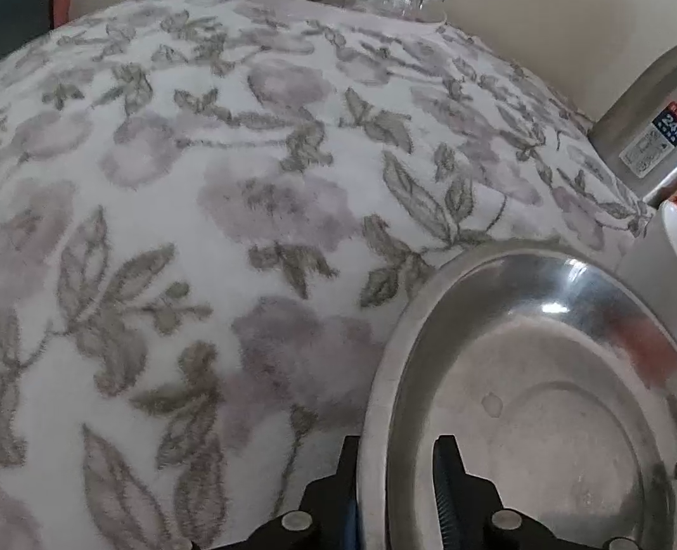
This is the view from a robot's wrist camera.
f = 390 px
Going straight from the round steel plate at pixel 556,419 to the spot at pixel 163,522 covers 16.7 cm.
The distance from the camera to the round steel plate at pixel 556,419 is 14.8 cm.
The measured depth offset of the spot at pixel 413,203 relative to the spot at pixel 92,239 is 5.7 cm.
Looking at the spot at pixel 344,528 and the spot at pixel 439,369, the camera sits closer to the spot at pixel 344,528.
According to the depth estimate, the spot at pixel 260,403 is 12.7 cm from the camera.
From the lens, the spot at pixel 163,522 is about 9.6 cm away.
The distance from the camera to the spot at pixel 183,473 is 10.7 cm.
